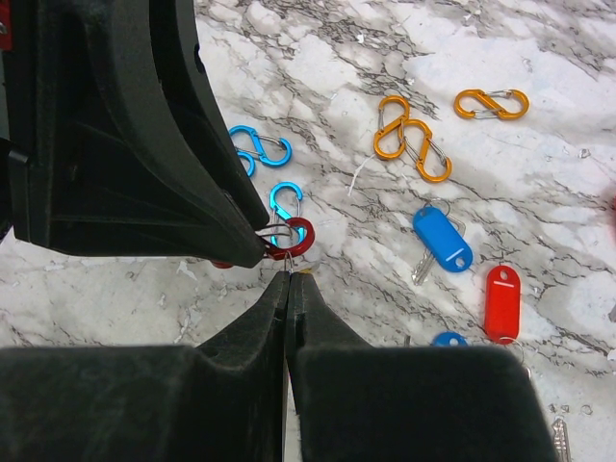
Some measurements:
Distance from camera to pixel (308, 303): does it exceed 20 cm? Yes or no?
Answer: no
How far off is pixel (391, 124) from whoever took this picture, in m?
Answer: 0.271 m
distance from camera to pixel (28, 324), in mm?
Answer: 259 mm
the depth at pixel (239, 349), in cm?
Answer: 7.5 cm
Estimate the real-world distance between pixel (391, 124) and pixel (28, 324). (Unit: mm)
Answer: 290 mm
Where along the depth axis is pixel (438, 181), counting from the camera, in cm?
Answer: 25.8 cm
